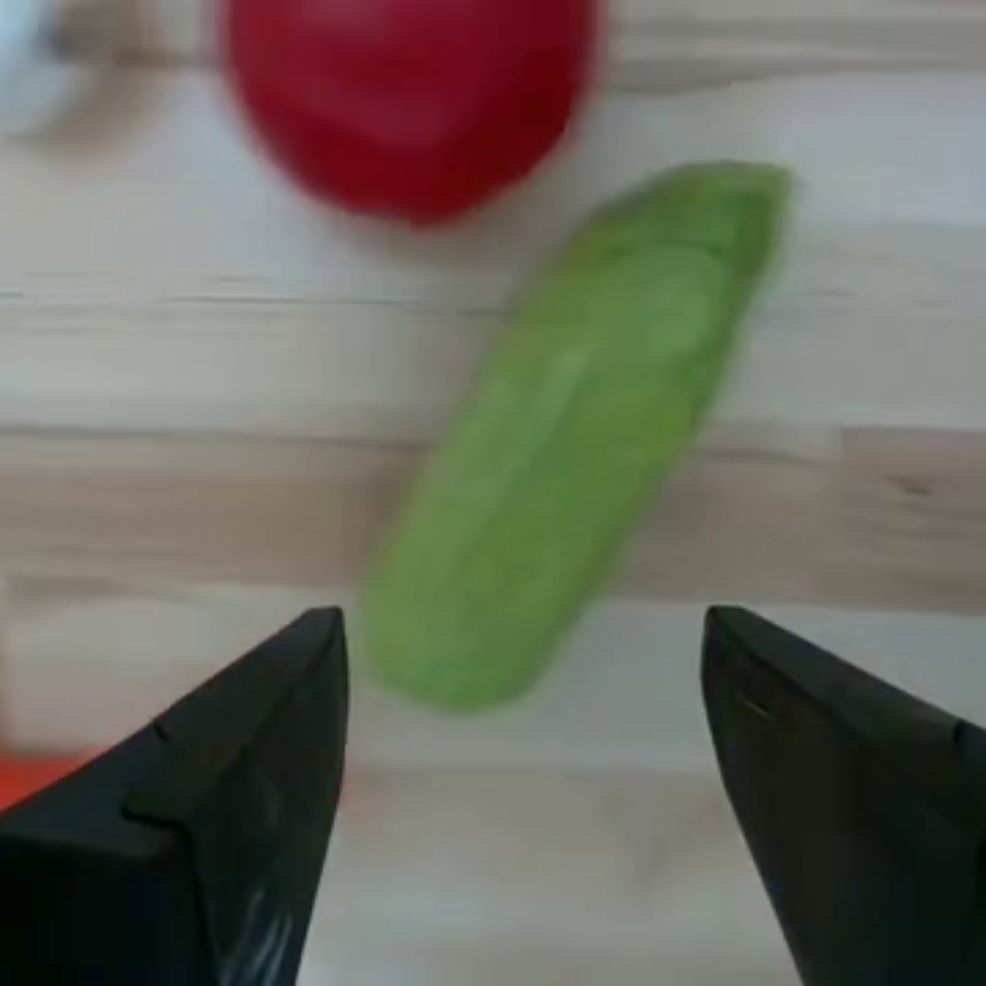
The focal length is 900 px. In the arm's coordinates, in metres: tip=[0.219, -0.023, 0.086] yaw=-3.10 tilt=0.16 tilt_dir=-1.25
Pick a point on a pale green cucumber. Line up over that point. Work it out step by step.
Pale green cucumber: pixel (576, 513)
Where the gripper would land: (515, 536)
Offset right in the picture ≈ 0.011 m
Offset up in the picture ≈ 0.005 m
Picture right, in the arm's axes = (cos(yaw), sin(yaw)) = (cos(-3.10), sin(-3.10)) = (-0.999, -0.042)
Picture up, in the arm's axes = (-sin(yaw), cos(yaw)) = (0.042, -0.999)
Move = offset right × picture right + offset up × picture up = 0.011 × (-0.999, -0.042) + 0.005 × (0.042, -0.999) = (-0.011, -0.005) m
New position = tip + move = (0.219, -0.023) + (-0.011, -0.005) = (0.208, -0.028) m
Distance to move = √((-0.011)² + (-0.005)²) = 0.012 m
Lined up to begin with (within 0.02 m)? 0.012 < 0.02, so yes
